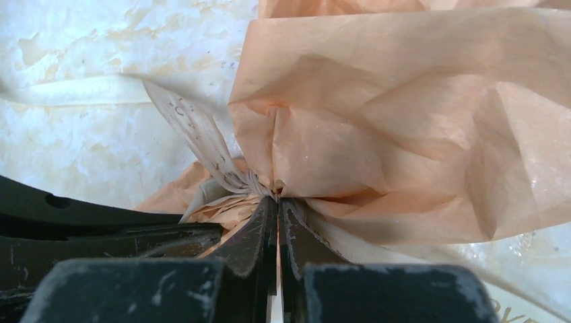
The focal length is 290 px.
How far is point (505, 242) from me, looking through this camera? Around 14.1 centimeters.
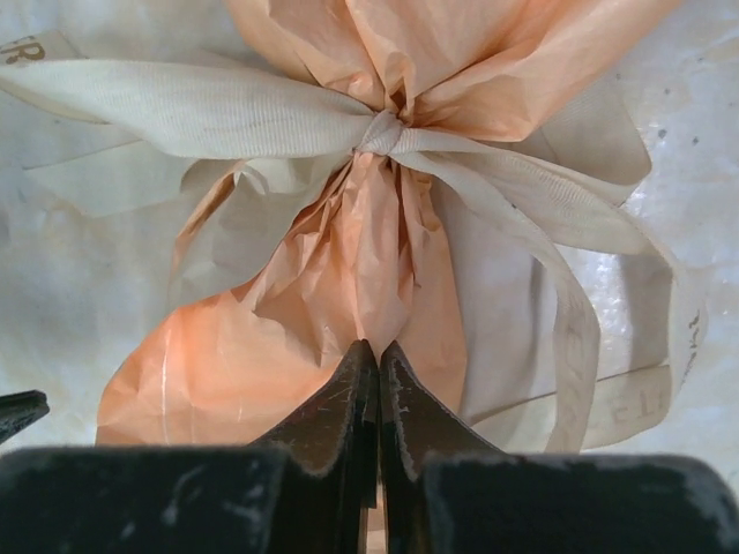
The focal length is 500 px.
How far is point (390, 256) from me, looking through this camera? Around 13.9 centimeters.
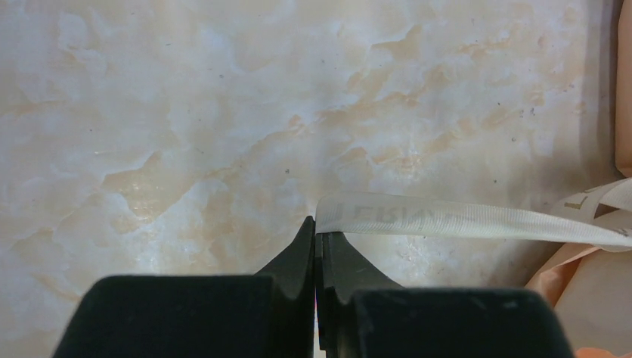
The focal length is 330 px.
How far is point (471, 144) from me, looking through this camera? Around 18.0 centimeters.
